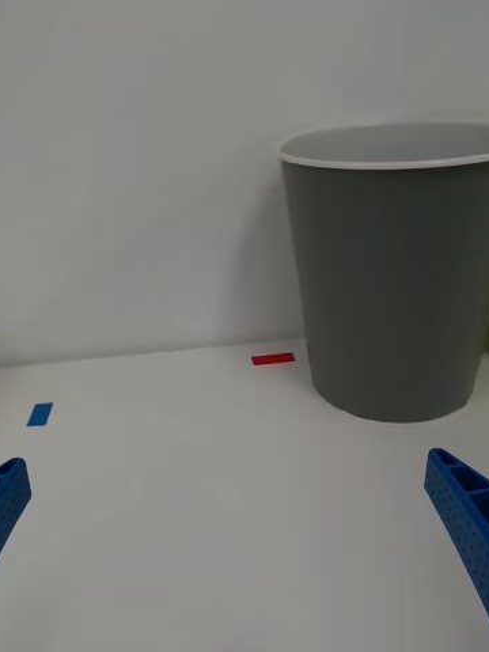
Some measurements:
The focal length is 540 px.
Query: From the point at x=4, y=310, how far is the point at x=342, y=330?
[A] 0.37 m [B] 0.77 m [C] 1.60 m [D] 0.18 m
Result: [A] 0.37 m
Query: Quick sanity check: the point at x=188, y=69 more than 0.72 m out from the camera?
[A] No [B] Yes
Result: [A] No
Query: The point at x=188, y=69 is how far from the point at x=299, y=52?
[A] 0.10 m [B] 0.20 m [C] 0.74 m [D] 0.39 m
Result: [A] 0.10 m
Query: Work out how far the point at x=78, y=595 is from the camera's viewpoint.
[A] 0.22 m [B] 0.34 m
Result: [B] 0.34 m
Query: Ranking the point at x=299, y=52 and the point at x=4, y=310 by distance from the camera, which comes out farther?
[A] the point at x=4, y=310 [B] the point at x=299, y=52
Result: [A] the point at x=4, y=310
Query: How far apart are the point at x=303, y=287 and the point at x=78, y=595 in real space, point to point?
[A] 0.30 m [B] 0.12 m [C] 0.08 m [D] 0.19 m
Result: [A] 0.30 m
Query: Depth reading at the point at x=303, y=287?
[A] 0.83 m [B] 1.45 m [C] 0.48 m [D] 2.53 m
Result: [C] 0.48 m
